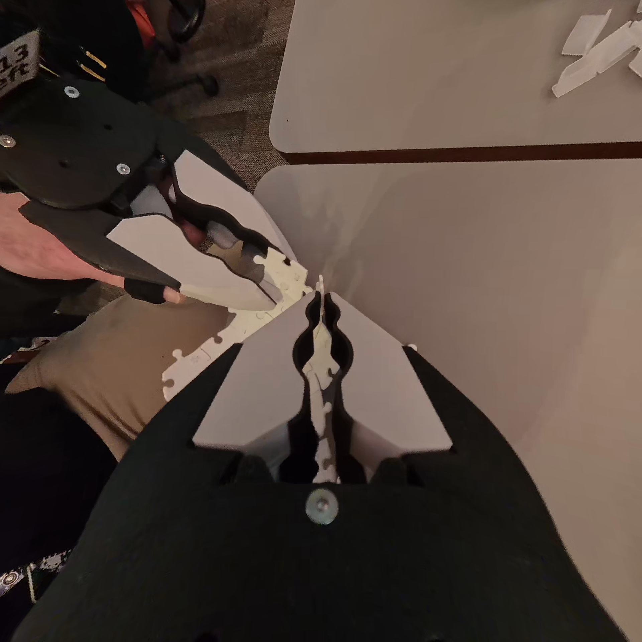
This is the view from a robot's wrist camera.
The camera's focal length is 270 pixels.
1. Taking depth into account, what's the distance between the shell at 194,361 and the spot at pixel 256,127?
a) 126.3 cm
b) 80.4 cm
a
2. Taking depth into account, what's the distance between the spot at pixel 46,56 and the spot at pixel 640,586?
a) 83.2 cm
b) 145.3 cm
b
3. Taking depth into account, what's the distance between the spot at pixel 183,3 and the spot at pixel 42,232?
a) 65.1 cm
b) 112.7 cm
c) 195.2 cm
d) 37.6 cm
c
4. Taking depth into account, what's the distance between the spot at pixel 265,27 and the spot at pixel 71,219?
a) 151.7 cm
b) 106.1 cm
a
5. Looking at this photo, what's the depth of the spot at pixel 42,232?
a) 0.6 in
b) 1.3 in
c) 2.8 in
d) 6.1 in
d
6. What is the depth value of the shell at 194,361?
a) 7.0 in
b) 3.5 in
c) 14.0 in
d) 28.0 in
a
